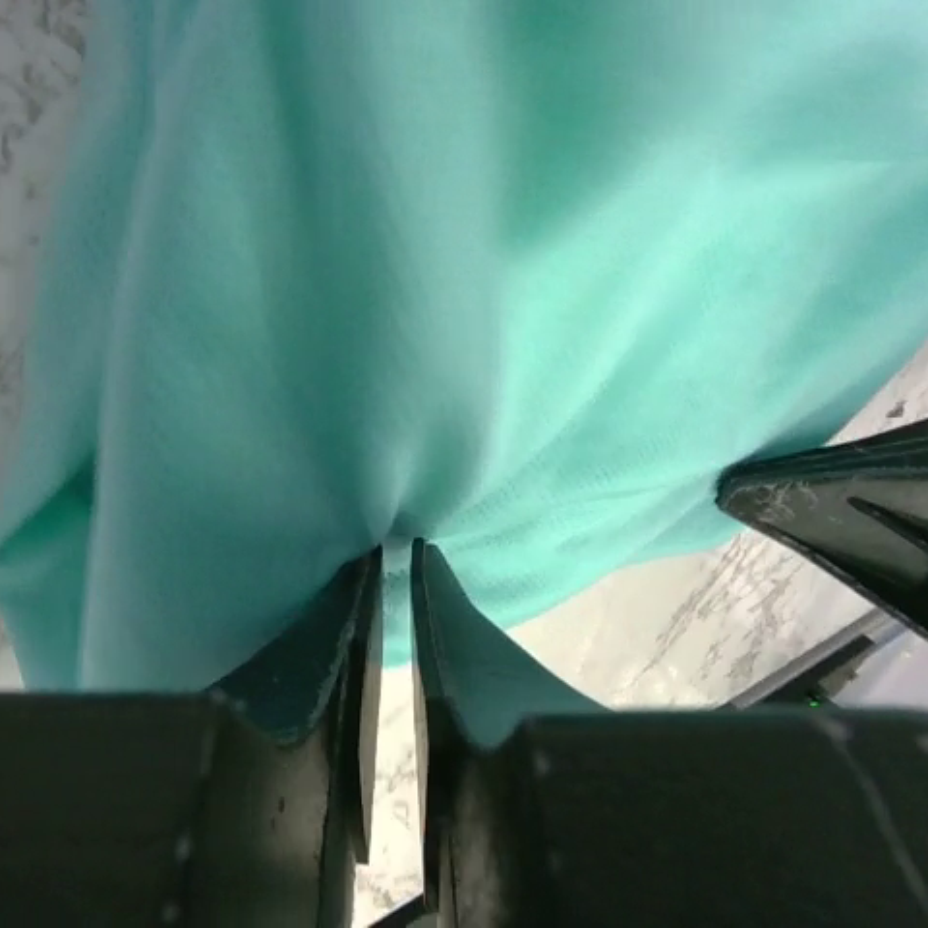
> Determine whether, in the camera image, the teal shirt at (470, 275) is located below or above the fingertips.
Above.
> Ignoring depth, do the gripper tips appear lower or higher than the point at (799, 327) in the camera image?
Lower.
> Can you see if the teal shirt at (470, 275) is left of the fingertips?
No.
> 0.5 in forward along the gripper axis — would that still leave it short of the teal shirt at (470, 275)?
Yes.
